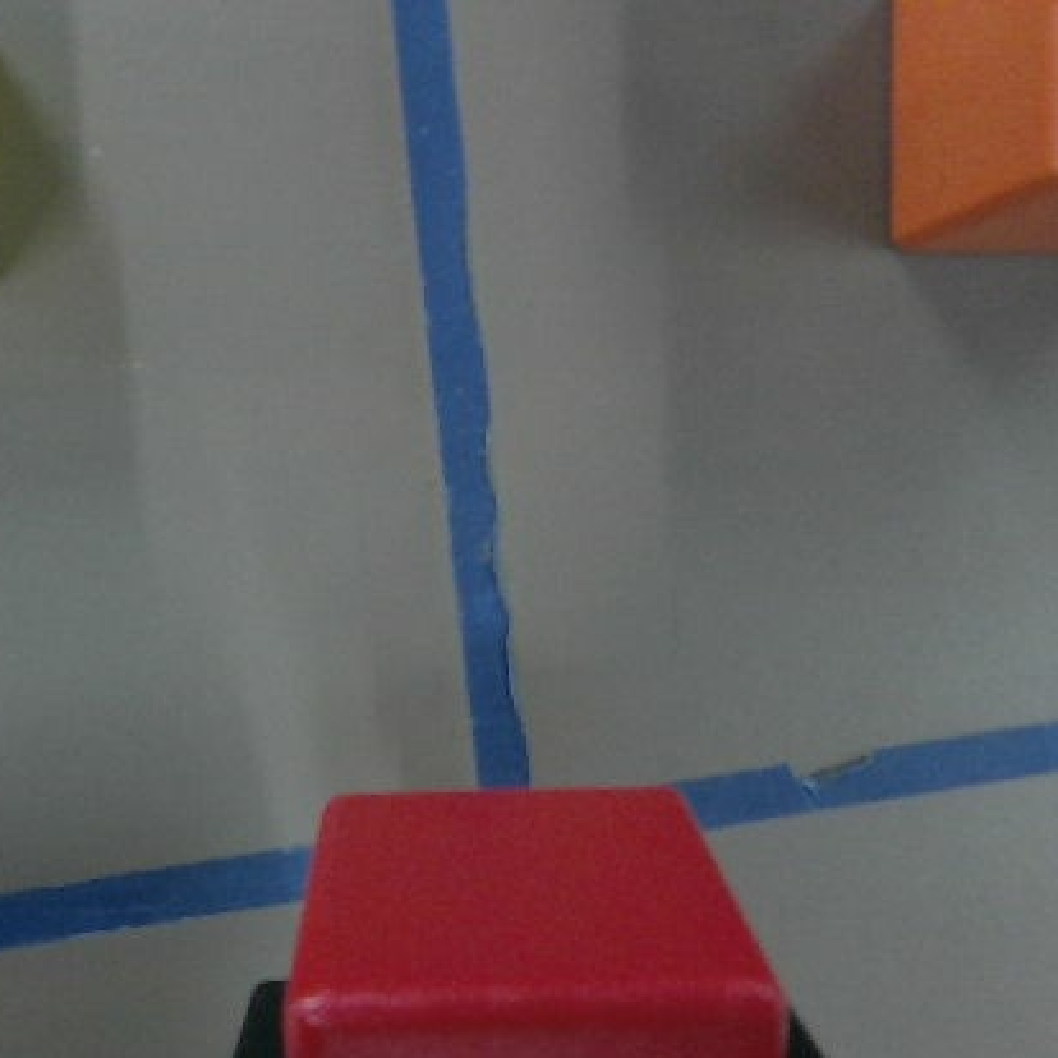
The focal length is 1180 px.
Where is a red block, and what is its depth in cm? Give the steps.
Pixel: (540, 1008)
Opposite edges: (287, 1008), (785, 1008)
Apparent size = 785 - 287 = 498 px
Actual size: about 5.1 cm
Distance = focal length * actual size / apparent size = 1180 * 5.1 / 498 = 12.1 cm
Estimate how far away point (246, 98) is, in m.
0.20
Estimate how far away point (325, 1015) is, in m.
0.12
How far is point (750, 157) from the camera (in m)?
0.21
